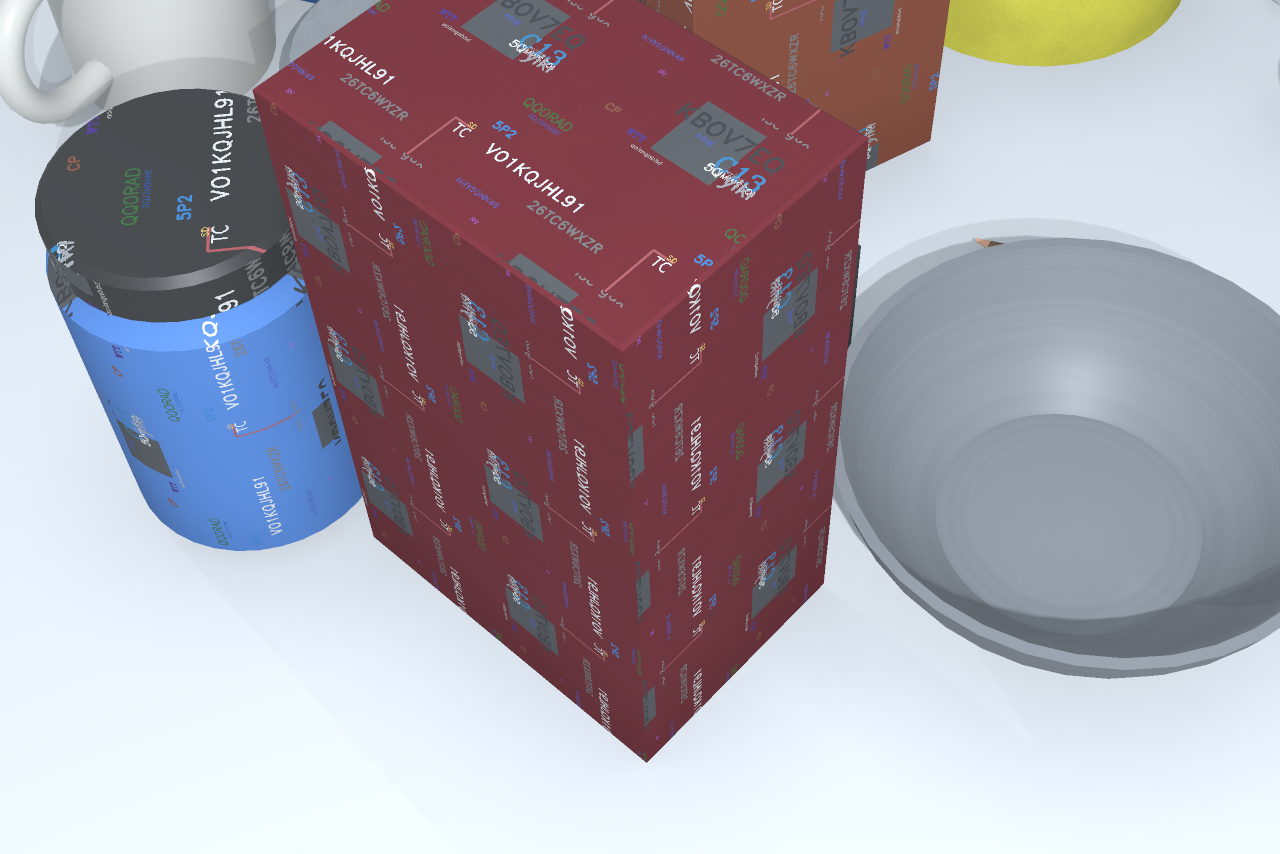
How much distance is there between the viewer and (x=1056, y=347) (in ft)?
1.649

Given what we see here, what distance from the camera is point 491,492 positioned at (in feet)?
1.337

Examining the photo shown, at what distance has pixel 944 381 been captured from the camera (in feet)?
1.631

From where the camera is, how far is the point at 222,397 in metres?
0.431

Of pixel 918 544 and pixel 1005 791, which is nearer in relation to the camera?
pixel 1005 791

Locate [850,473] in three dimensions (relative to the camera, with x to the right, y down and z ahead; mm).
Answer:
(52, 12, 457)

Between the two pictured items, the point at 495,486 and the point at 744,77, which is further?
the point at 495,486

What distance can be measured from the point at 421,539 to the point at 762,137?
0.536 ft

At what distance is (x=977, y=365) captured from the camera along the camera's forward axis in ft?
1.642

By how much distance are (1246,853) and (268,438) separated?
254 mm

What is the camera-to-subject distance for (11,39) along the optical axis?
20.74 inches

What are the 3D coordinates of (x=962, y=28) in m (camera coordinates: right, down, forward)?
(0.103, -0.127, 0.587)

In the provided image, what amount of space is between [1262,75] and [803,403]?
10.67 inches

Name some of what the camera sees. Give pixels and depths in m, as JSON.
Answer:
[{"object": "box", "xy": [579, 328], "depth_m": 0.325}]

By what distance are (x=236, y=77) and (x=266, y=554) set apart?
17.7 centimetres

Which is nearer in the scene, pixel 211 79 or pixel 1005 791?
pixel 1005 791

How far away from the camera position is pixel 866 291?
53.8 centimetres

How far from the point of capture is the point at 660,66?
1.178 ft
